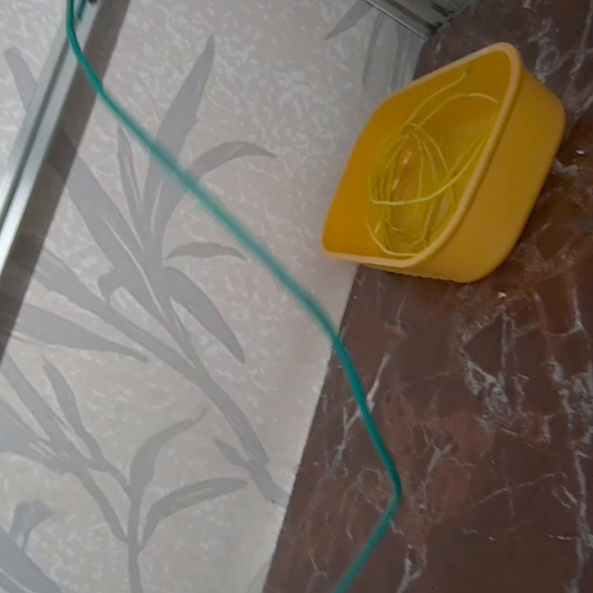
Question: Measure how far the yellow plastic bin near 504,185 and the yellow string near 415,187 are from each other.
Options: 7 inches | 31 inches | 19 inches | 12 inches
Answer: 7 inches

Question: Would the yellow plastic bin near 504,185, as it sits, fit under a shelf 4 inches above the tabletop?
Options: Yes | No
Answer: Yes

